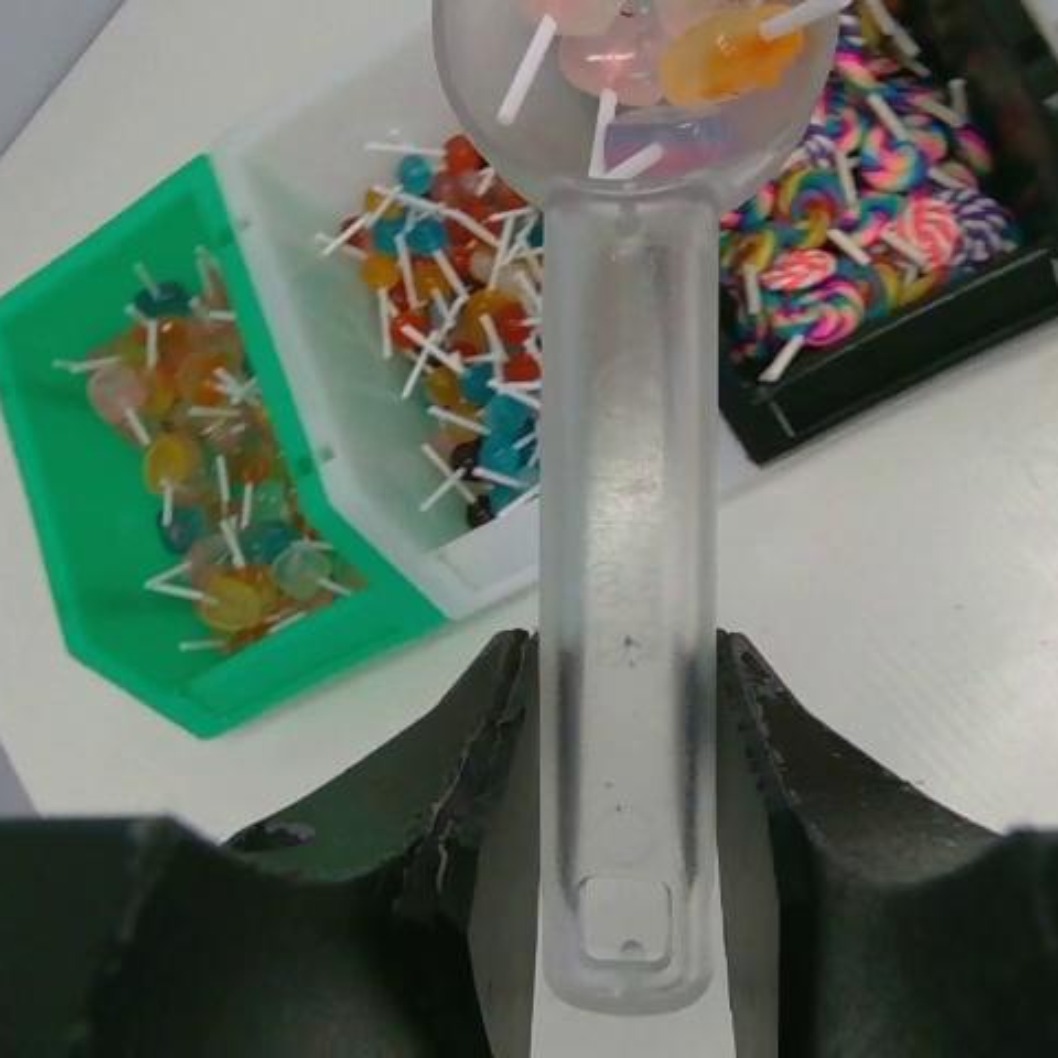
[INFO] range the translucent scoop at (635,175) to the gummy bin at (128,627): 31 cm.
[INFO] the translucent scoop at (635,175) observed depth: 13 cm.
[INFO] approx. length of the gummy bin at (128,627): 19 cm.
